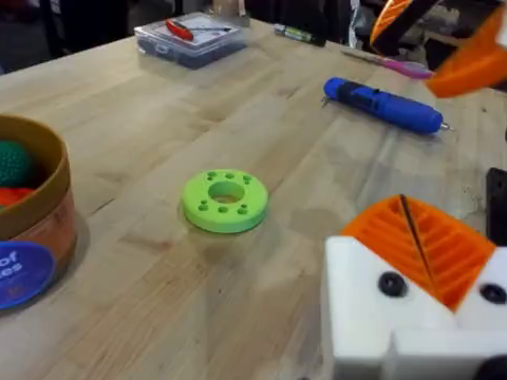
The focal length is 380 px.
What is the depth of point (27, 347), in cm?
26.6
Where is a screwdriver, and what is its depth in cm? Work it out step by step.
Position in the image: (382, 103)
Endpoints: (381, 119), (390, 93)
Span in pixels = √((390 − 381)² + (119 − 93)²) = 28 px
Actual span ≈ 4.3 cm
Distance = focal length × actual span / span in pixels = 380 × 4.3 / 28 = 58.4 cm
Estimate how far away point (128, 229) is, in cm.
36.5
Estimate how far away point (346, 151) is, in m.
0.547
